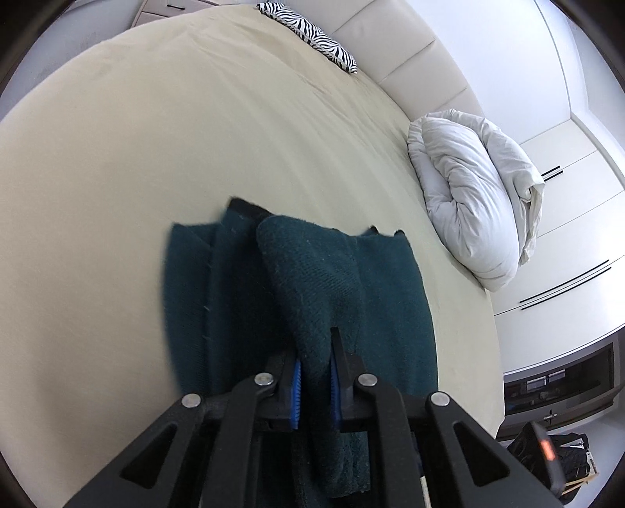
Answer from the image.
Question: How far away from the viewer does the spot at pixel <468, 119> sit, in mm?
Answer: Somewhere near 634 mm.

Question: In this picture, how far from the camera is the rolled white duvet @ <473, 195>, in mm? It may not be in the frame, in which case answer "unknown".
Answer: Its depth is about 524 mm.

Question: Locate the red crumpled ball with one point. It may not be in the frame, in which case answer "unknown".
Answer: unknown

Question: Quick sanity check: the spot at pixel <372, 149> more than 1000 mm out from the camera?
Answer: no

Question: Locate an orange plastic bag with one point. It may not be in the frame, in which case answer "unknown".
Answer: unknown

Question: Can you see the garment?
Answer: yes

